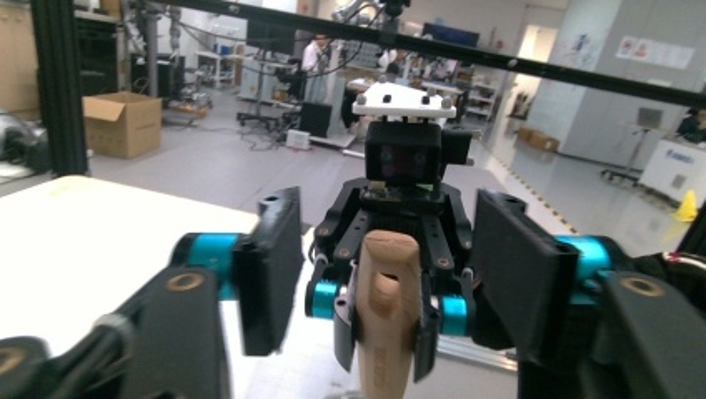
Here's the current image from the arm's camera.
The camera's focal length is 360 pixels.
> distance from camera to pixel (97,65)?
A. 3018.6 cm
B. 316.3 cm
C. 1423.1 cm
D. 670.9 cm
B
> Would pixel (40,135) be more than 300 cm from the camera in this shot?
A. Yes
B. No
B
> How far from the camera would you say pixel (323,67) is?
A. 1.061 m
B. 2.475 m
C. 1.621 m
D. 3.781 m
D
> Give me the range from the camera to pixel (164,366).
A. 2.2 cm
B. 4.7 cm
B
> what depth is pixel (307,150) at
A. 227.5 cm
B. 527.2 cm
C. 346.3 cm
C
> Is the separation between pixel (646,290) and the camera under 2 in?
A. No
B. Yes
A
